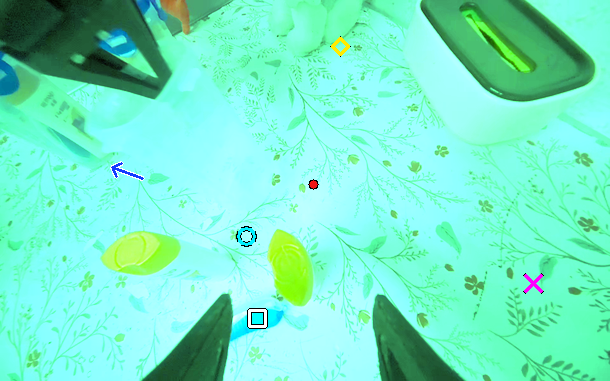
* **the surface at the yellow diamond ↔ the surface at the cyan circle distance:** 32.8 cm
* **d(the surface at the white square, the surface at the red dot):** 14.9 cm
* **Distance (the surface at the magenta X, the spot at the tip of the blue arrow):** 53.1 cm
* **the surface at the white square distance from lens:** 20.4 cm
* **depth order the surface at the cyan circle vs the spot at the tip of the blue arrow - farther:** the spot at the tip of the blue arrow
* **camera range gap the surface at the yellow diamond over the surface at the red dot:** 9.5 cm
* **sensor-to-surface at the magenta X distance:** 20.2 cm
